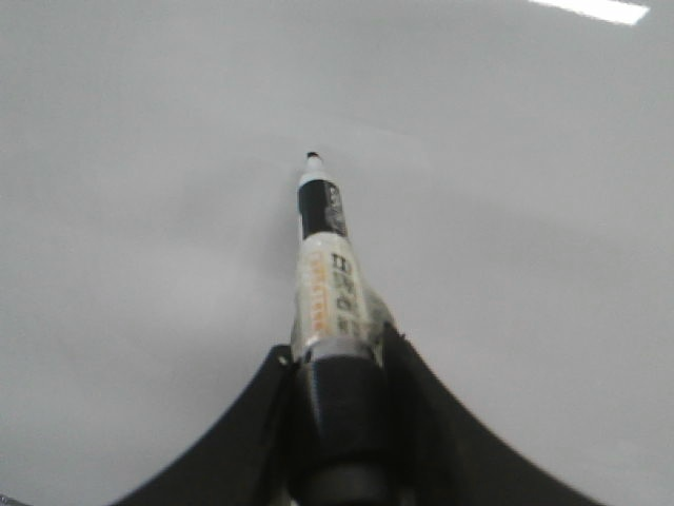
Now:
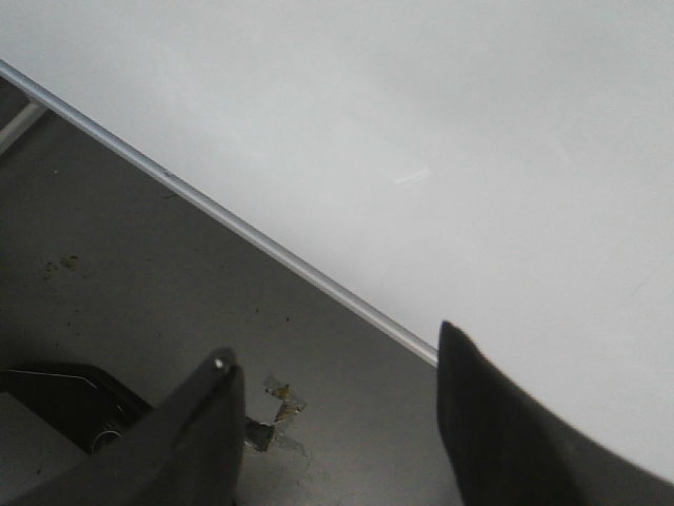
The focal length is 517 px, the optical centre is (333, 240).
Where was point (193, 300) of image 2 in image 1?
out of view
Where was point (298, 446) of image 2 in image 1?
out of view
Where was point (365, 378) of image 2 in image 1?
out of view
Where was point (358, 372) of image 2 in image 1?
out of view
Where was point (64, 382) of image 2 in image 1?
out of view
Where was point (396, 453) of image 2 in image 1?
out of view
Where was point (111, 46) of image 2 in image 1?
out of view
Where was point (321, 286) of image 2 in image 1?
out of view
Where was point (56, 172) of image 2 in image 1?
out of view
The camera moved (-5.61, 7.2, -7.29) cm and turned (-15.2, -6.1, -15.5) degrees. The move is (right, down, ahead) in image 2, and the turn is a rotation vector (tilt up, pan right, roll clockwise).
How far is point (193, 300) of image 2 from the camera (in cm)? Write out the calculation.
In image 1: out of view, so can't triangulate
Estimated depth: about 108.4 cm
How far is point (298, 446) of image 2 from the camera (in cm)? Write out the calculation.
In image 1: out of view, so can't triangulate
Estimated depth: about 101.1 cm
